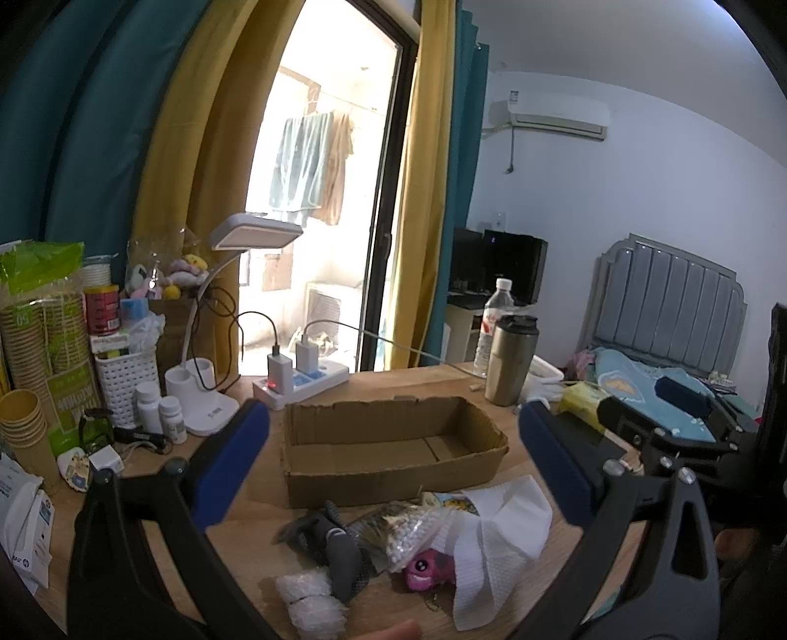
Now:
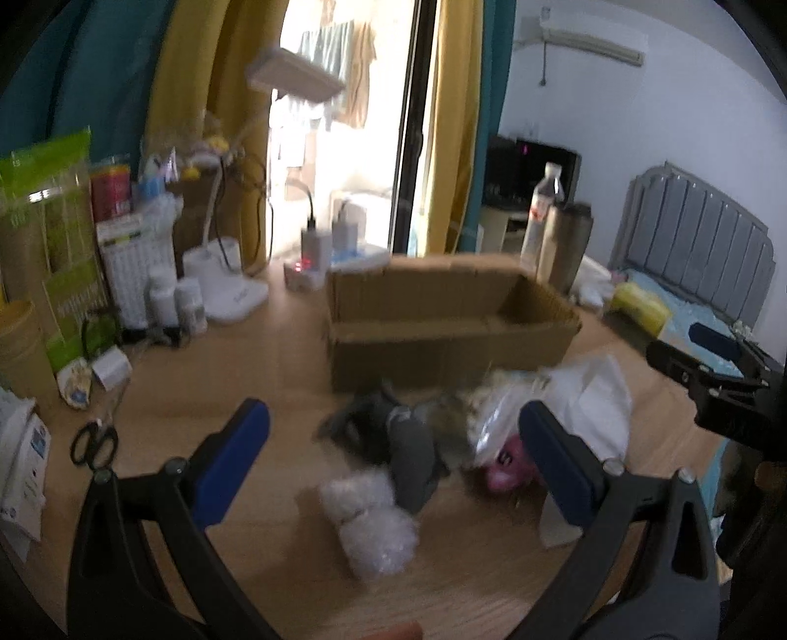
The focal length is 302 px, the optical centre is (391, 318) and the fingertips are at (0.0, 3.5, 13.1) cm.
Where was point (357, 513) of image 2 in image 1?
[301, 598]
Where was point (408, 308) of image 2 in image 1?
[356, 434]
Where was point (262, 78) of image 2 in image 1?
[225, 244]
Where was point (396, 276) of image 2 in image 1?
[344, 408]
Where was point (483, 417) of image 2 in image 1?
[400, 537]
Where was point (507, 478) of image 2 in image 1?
[423, 580]
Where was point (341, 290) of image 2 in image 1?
[298, 419]
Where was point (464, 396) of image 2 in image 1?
[388, 519]
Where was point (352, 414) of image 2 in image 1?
[302, 528]
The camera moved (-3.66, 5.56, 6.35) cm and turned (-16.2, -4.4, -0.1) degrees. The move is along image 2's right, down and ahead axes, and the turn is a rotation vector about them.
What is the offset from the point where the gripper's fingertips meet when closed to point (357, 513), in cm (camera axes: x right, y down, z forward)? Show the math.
Match in image 1: (301, 598)
Lens distortion: too large to triangulate
Estimated depth ≈ 14.4 cm
Right of the camera ≈ -1.9 cm
Down from the camera ≈ 11.0 cm
From the fingertips = (right, down, depth) − fingertips = (-1.9, 11.0, 14.4) − (0.0, 3.5, 13.1) = (-1.9, 7.5, 1.3) cm
Would closing now pinch that exact spot? no
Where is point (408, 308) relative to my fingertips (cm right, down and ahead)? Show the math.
Match in image 1: (356, 434)
Lens distortion: too large to triangulate
Estimated depth ≈ 36.2 cm
Right of the camera = (x − centre x) × depth / focal length = (408 − 391) × 36.2 / 302 = 2.0 cm
Down from the camera = (y − centre y) × depth / focal length = (308 − 318) × 36.2 / 302 = -1.2 cm
From the fingertips = (right, down, depth) − fingertips = (2.0, -1.2, 36.2) − (0.0, 3.5, 13.1) = (2.0, -4.7, 23.1) cm
Would closing now pinch that exact spot? no
